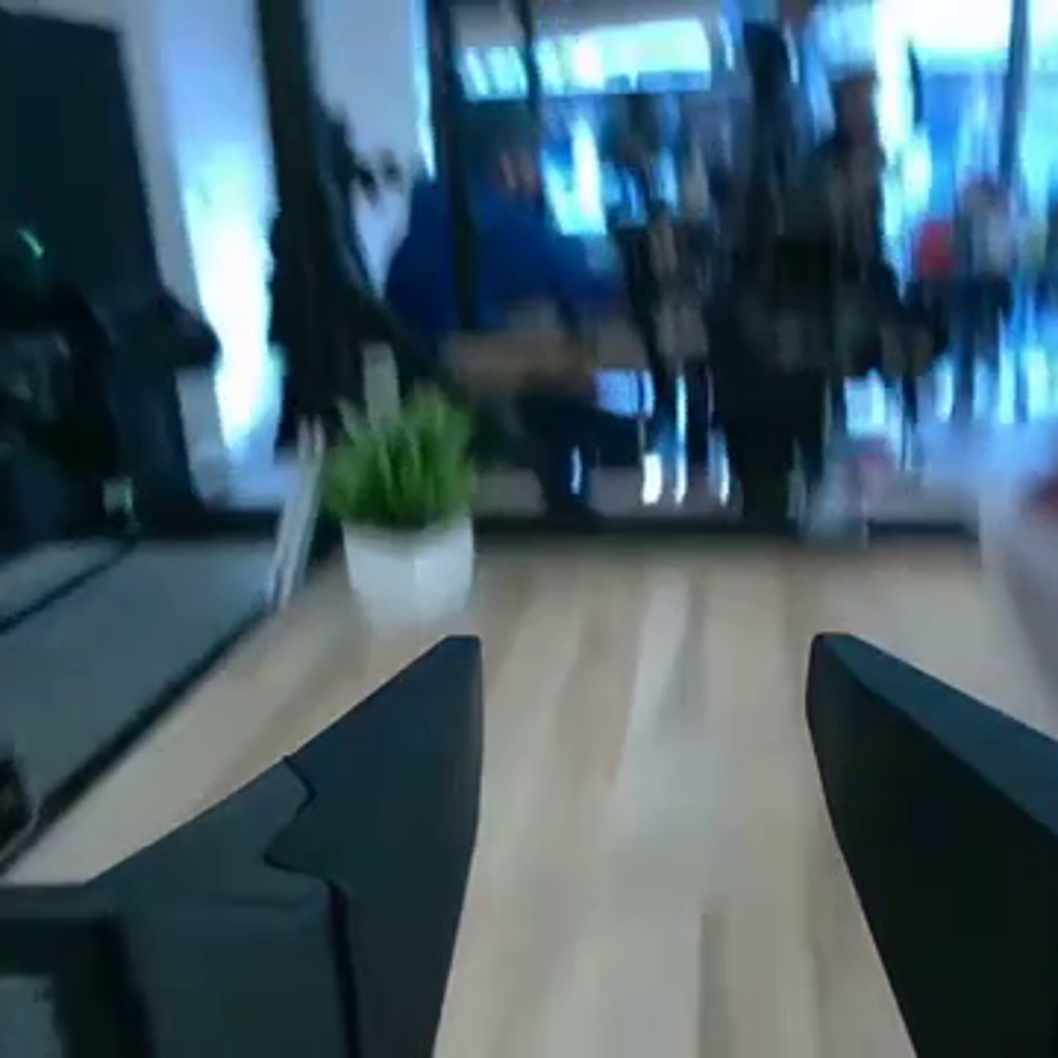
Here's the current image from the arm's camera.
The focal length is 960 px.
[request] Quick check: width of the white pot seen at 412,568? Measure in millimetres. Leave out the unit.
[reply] 86
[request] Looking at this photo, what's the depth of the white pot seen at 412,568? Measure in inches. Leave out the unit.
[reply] 25.5
